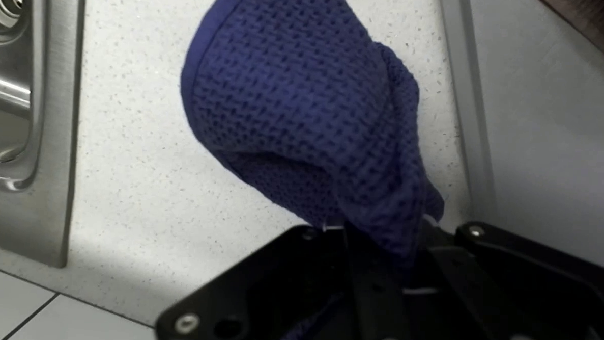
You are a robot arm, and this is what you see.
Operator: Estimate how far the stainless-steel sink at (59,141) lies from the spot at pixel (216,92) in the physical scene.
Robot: Going straight from the spot at pixel (216,92) to the stainless-steel sink at (59,141) covers 11.7 inches.
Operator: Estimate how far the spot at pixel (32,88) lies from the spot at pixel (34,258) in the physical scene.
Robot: Going straight from the spot at pixel (34,258) to the spot at pixel (32,88) covers 7.4 inches.
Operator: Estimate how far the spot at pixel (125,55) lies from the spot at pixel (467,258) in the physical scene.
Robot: Going straight from the spot at pixel (467,258) to the spot at pixel (125,55) covers 11.8 inches.
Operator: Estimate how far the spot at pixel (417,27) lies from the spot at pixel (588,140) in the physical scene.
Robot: Going straight from the spot at pixel (588,140) to the spot at pixel (417,27) covers 5.7 inches.
